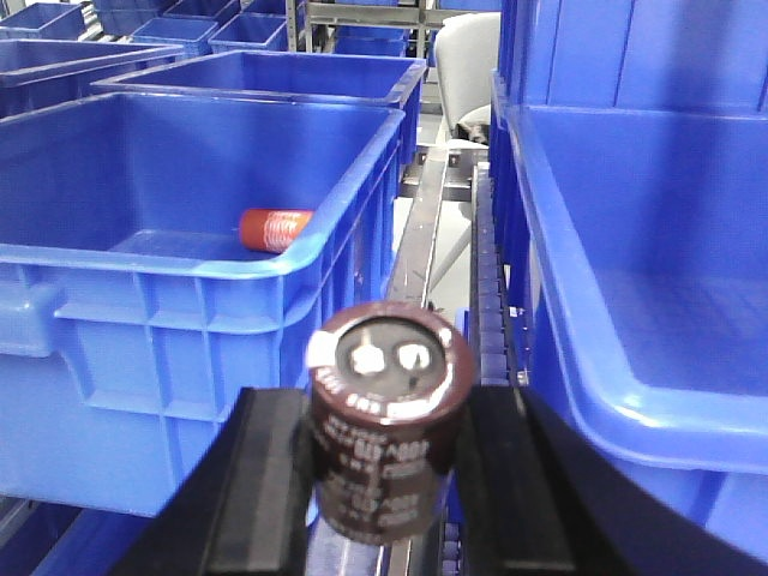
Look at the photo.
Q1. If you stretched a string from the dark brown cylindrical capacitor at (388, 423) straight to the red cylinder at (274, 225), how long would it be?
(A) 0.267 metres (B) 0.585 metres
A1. B

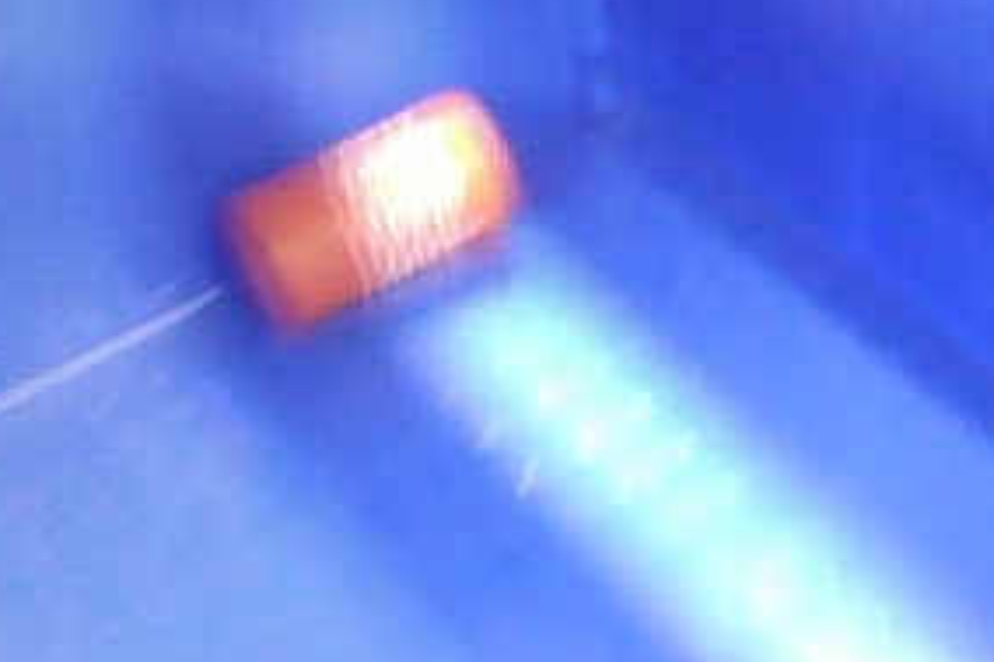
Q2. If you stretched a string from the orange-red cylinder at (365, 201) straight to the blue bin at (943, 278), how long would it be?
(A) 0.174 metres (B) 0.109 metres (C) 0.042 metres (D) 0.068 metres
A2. A

